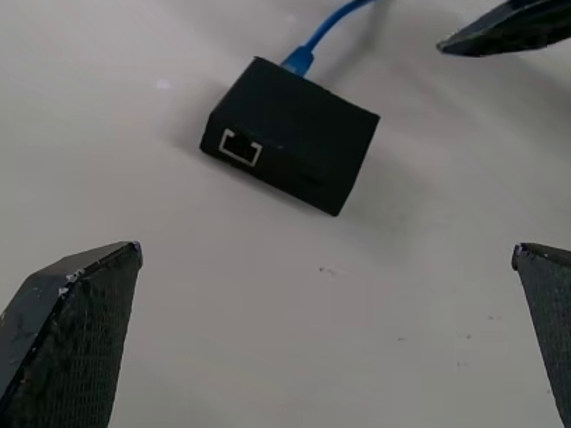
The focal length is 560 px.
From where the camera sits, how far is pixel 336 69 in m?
0.250

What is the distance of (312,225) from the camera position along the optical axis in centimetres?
19.2

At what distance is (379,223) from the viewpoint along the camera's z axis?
20.1 centimetres

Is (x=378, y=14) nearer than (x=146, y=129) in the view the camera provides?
No

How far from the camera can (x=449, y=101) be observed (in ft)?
0.840

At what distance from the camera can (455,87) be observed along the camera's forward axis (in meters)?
0.264

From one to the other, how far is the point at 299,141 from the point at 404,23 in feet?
0.453

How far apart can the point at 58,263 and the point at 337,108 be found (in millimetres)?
145

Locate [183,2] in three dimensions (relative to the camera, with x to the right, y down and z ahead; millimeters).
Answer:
(-46, -96, 250)

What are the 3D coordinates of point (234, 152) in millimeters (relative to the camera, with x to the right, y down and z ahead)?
(-18, -22, 194)

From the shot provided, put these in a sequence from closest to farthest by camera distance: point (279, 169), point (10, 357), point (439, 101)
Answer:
point (10, 357) < point (279, 169) < point (439, 101)

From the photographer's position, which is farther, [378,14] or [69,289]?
[378,14]

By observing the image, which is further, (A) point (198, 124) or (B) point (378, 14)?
(B) point (378, 14)

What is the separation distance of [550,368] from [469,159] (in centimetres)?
15.5

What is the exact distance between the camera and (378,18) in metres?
0.288

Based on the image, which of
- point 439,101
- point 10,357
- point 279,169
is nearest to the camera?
point 10,357

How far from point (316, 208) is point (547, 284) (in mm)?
113

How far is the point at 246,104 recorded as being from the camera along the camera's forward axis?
0.644ft

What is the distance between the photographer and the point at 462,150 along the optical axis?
236 mm

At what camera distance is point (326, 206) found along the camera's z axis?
7.73 inches

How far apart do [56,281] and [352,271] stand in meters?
0.121

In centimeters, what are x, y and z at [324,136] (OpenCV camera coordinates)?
(1.4, -2.8, 19.8)
